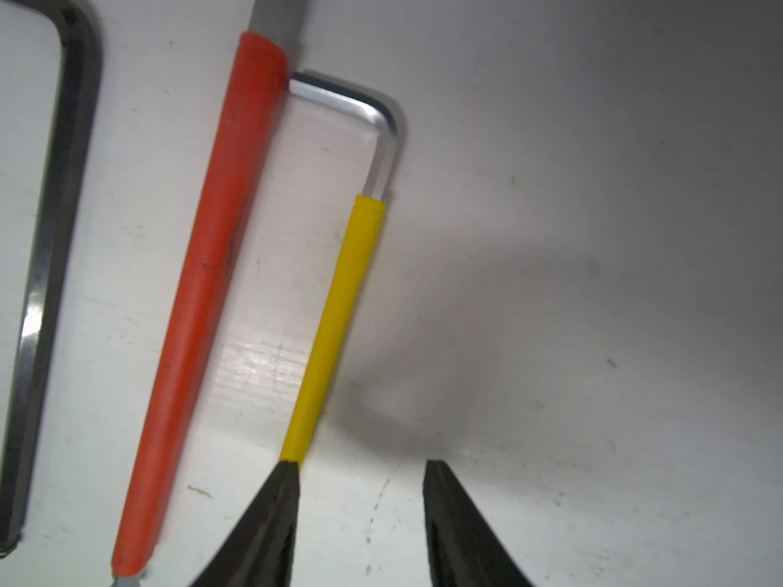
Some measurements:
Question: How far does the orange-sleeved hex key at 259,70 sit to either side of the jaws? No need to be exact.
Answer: It's 3 centimeters left.

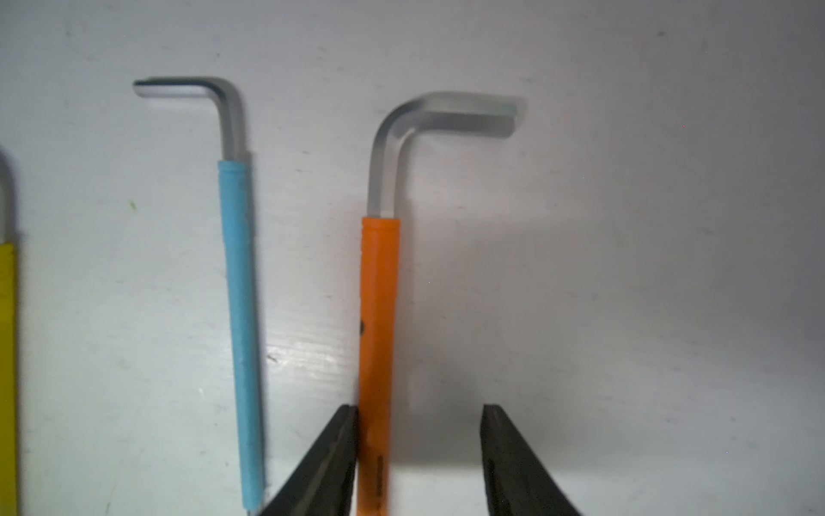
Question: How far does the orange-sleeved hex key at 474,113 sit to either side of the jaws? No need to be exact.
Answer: It's 2 centimeters right.

